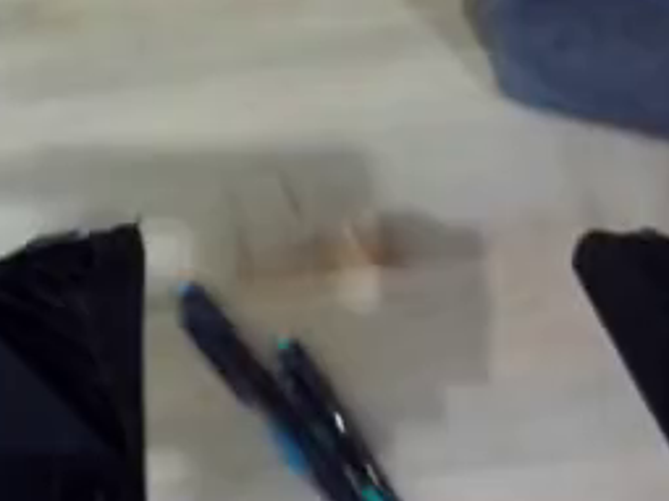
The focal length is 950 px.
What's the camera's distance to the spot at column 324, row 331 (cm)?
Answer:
41.8
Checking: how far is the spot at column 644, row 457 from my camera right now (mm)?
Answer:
444
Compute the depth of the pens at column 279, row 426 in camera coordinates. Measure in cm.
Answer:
40.8
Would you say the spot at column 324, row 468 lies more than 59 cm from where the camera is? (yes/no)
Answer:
No.
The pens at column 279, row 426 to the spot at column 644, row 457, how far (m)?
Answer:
0.155
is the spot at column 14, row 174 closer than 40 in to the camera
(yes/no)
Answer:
Yes.
